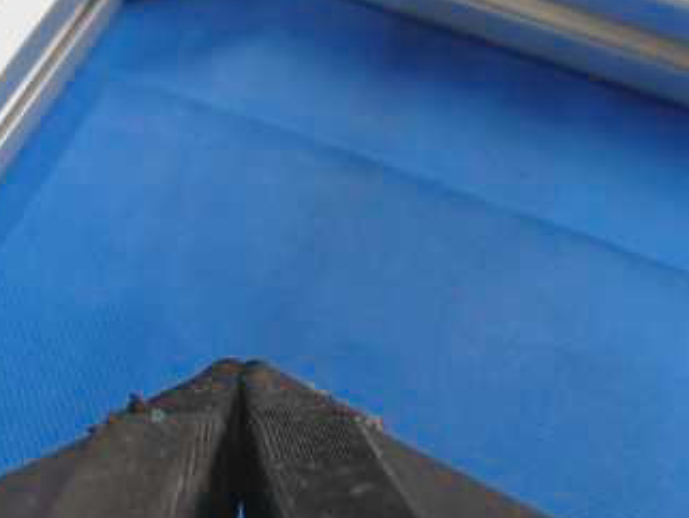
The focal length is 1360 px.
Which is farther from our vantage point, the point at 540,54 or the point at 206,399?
the point at 540,54

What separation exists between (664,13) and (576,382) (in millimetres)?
87

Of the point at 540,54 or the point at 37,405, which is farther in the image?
the point at 540,54

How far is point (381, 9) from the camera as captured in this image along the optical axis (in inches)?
13.27

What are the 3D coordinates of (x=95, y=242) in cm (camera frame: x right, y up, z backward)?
(-5.1, 0.3, -27.8)

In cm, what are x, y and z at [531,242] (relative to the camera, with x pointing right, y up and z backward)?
(4.0, 0.3, -29.6)

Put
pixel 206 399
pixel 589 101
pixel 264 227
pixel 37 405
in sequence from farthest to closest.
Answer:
pixel 589 101 > pixel 264 227 > pixel 37 405 > pixel 206 399

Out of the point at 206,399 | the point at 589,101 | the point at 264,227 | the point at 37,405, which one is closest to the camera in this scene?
the point at 206,399

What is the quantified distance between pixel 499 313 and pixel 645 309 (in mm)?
31

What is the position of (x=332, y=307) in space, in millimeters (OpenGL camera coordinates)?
(-2, -10, -277)

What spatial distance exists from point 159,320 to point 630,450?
0.312 feet

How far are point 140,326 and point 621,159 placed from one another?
119 millimetres

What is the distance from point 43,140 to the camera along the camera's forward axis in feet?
0.96

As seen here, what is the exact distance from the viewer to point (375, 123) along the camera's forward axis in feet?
1.02

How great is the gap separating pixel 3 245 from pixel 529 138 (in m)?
0.12

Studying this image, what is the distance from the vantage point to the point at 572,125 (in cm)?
32.1

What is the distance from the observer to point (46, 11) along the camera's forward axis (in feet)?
0.93

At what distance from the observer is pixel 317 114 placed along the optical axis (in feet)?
1.02

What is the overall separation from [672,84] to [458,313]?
0.270 ft

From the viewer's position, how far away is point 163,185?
0.954 feet

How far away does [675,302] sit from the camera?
0.959 feet

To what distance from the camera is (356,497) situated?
9.6 centimetres

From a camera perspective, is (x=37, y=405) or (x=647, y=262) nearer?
(x=37, y=405)
